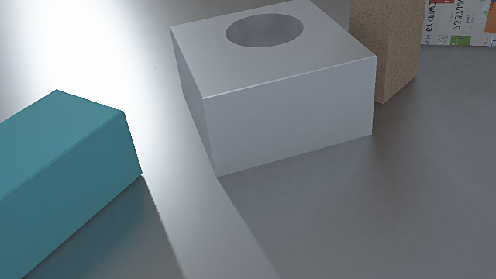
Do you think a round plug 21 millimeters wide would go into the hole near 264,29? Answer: Yes
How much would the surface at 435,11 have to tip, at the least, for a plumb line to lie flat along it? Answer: Approx. 0°
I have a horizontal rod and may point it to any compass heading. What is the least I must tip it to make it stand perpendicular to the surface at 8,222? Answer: Approx. 0°
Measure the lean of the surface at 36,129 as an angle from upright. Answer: Approx. 90°
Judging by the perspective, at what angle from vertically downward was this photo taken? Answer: Approx. 53°
